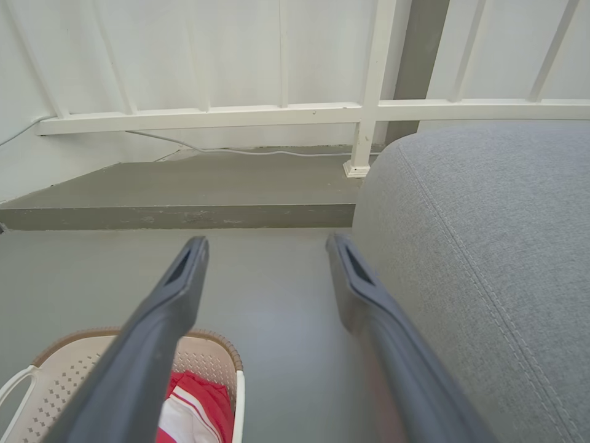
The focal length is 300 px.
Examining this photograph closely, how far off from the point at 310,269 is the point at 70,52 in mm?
807

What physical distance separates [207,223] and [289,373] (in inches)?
16.46

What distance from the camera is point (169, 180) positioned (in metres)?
0.825

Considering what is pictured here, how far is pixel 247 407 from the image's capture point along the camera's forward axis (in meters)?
0.453

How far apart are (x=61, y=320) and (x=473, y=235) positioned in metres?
0.701

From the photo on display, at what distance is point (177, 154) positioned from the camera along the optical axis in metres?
0.967

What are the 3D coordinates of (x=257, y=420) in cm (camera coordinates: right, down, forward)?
(-5.3, 29.3, 44.1)

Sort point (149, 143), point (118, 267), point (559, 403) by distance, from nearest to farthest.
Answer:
point (559, 403)
point (118, 267)
point (149, 143)

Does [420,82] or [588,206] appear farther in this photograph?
[420,82]

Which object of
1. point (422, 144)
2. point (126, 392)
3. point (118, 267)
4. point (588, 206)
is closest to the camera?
point (126, 392)

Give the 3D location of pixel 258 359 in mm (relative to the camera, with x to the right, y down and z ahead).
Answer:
(-61, 235, 515)

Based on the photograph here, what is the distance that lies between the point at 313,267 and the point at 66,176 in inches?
30.45

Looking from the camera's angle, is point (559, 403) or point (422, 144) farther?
point (422, 144)

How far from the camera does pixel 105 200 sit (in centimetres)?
74.4

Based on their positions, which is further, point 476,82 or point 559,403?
point 476,82

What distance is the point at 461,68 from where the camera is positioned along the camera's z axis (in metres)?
0.708

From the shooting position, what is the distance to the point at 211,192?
0.777 meters

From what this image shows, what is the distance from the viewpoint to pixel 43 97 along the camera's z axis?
0.692 metres

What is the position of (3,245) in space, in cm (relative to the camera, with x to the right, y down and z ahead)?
(-77.2, 6.4, 70.7)

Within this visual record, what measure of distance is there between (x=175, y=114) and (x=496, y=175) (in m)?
0.665

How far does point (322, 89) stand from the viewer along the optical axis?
90.6 cm

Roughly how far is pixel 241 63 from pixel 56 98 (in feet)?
1.645

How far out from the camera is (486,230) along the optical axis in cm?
28.3
